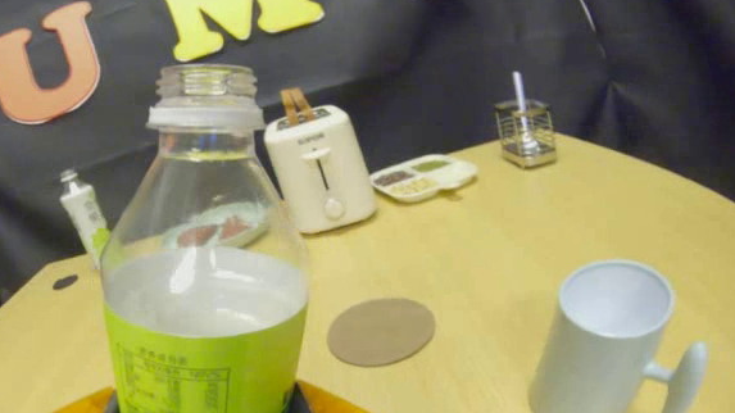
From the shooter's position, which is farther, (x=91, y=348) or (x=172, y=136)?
(x=91, y=348)

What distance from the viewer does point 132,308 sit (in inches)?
3.36

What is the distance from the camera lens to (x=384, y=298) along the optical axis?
39.5cm

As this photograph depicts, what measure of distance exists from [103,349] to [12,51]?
830mm

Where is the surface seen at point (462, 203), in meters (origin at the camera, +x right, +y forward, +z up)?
(0.145, 0.608, 0.007)

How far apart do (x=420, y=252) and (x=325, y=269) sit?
11.6cm

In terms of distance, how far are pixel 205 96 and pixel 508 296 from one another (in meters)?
0.335

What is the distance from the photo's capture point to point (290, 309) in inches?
4.02

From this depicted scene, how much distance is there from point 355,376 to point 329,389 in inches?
0.93

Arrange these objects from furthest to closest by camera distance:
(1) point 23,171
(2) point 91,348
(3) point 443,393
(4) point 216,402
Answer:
(1) point 23,171 > (2) point 91,348 > (3) point 443,393 > (4) point 216,402

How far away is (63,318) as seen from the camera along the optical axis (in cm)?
44.4

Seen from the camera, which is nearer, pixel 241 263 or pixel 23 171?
pixel 241 263

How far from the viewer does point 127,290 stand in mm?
87

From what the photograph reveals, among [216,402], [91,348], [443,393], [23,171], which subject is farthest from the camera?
[23,171]

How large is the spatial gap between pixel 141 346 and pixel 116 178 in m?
0.840

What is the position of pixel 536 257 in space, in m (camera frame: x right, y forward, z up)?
(0.187, 0.411, -0.055)

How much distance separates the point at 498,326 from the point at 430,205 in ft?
1.083

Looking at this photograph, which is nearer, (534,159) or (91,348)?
(91,348)

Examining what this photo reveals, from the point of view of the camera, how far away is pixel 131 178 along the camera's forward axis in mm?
778

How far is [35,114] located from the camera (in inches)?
26.57

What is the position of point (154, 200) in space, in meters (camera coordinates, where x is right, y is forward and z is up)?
(-0.053, 0.094, 0.002)

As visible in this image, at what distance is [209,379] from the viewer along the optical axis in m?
0.089

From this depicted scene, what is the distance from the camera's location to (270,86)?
2.671 feet
